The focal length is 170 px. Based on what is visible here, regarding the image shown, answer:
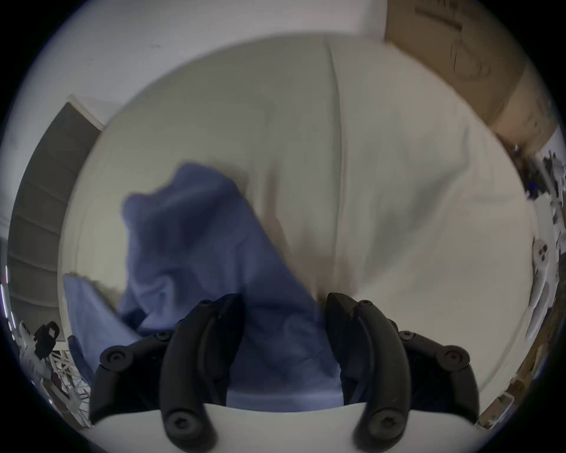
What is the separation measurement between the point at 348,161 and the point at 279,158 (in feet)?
0.177

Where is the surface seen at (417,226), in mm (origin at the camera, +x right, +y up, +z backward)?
(94, 0, -93)

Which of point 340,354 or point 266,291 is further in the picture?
point 266,291

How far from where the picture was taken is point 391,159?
0.112 meters

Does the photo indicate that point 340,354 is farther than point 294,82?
No

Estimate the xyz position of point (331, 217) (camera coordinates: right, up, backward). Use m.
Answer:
(0.031, 0.006, -0.105)

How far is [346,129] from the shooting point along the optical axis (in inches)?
5.00

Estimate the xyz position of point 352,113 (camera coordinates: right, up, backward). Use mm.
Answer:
(69, 112, -133)

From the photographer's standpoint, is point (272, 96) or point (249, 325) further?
point (272, 96)

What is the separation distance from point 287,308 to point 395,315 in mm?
71

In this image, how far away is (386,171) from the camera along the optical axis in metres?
0.109

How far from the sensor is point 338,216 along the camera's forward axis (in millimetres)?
104

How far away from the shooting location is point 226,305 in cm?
8.7

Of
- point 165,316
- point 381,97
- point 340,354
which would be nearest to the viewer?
point 340,354

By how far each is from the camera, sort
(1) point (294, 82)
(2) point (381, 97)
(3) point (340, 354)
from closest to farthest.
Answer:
(3) point (340, 354)
(2) point (381, 97)
(1) point (294, 82)

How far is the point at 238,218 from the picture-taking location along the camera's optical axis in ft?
0.400

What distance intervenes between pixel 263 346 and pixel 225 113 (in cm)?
23.1

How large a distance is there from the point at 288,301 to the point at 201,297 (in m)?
0.065

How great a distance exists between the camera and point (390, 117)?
0.127 metres

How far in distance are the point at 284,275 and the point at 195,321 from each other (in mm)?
58

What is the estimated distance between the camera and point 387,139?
118 mm

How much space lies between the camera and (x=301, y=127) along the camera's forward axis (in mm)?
134

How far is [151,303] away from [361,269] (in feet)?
0.549
